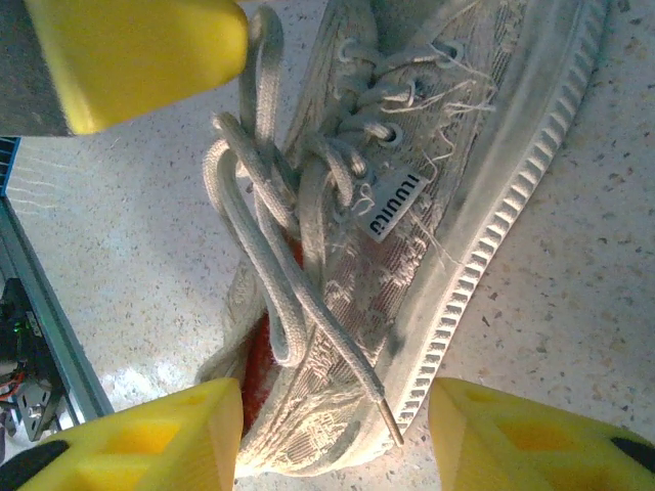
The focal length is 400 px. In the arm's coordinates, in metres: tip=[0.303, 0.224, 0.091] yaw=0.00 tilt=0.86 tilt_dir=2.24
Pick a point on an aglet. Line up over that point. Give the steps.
Aglet: pixel (388, 417)
Where the gripper would land: (454, 366)
Offset right in the image ~ -0.012 m
Offset up in the image ~ -0.015 m
Image right, in the arm's axes = (cos(yaw), sin(yaw)) = (cos(0.00), sin(0.00)) = (1.000, 0.000)
Image up, in the arm's axes = (-sin(yaw), cos(yaw)) = (0.000, 1.000)
Move = offset right * image right + offset up * image up = -0.012 * (1.000, 0.000) + (-0.015) * (0.000, 1.000) = (-0.012, -0.015) m
Target = tip + move = (0.303, 0.224) + (-0.012, -0.015) = (0.291, 0.209) m
Distance to move = sqrt((-0.012)**2 + (-0.015)**2) = 0.019 m
Lined up before moving (within 0.02 m)? 0.019 < 0.02, so yes
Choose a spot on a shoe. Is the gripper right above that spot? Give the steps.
Shoe: pixel (410, 256)
Where the gripper would land: (454, 366)
Offset right in the image ~ 0.006 m, after correcting for the viewing angle (in raw pixels, the point is left of the landing spot)
Offset up in the image ~ 0.037 m
Image right, in the arm's axes = (cos(yaw), sin(yaw)) = (cos(0.00), sin(0.00)) = (1.000, 0.000)
Image up, in the arm's axes = (-sin(yaw), cos(yaw)) = (0.000, 1.000)
Move = offset right * image right + offset up * image up = 0.006 * (1.000, 0.000) + 0.037 * (0.000, 1.000) = (0.006, 0.037) m
Target = tip + move = (0.303, 0.224) + (0.006, 0.037) = (0.309, 0.261) m
Distance to move = sqrt(0.006**2 + 0.037**2) = 0.037 m
Lined up (within 0.02 m)? 0.037 >= 0.02, so no
